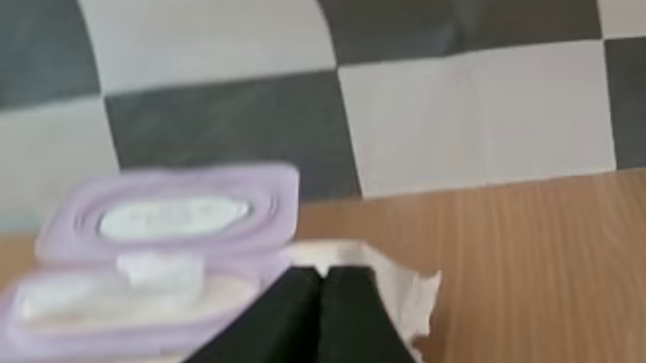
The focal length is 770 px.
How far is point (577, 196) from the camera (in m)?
0.44
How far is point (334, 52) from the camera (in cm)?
45.3
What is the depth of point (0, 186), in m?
0.52
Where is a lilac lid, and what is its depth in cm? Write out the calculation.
Position in the image: (226, 210)
Opposite edges: (52, 218), (297, 207)
Size in the image = √((297 − 52)² + (218 − 207)²) = 245 px
Real size ≈ 10.9 cm
Depth = focal length × real size / size in the image = 770 × 10.9 / 245 = 34.3 cm
